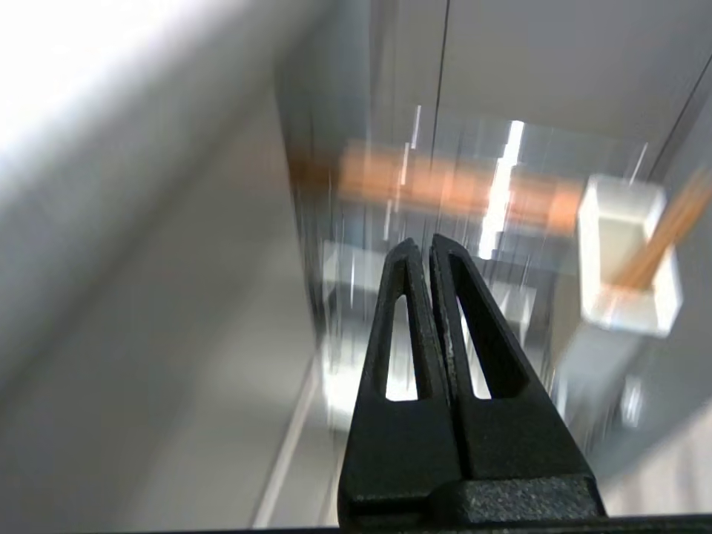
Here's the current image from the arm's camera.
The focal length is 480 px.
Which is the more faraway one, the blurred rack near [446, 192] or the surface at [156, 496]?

The blurred rack near [446, 192].

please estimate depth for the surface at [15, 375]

0.16 m.

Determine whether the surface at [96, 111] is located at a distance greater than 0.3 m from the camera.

No.

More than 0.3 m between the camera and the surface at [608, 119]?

Yes.

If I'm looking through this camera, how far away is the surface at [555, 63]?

0.58 m.

